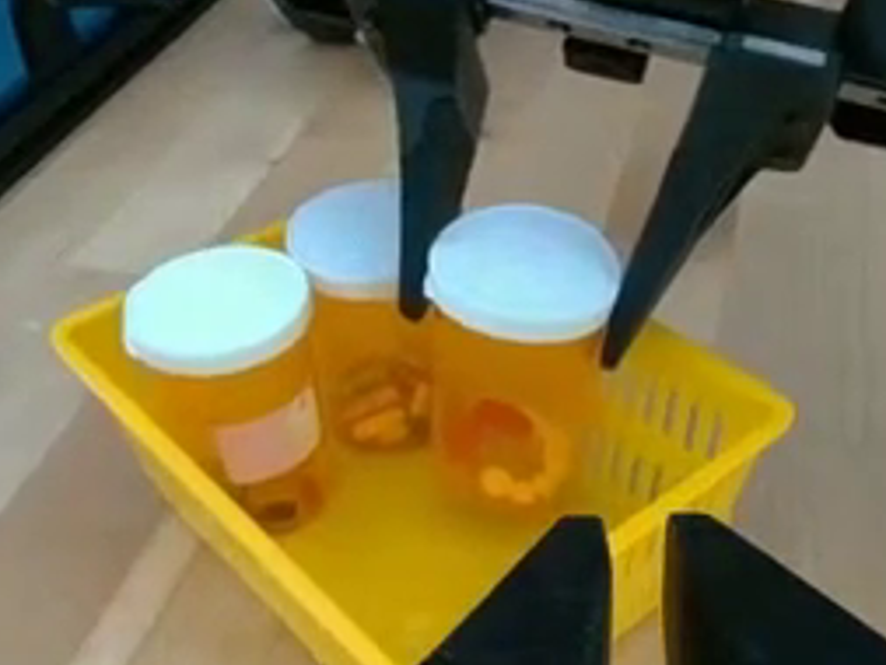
- If a sheet slid horizontally across the camera's lens and covered the orange pill bottle located at (369, 344) before the white cap located at (527, 271), which side did it come in from, right or left?
- left
- When shrinking the frame from the right edge only, which survives the crop longest, the orange pill bottle located at (369, 344) or the white cap located at (527, 271)?
- the orange pill bottle
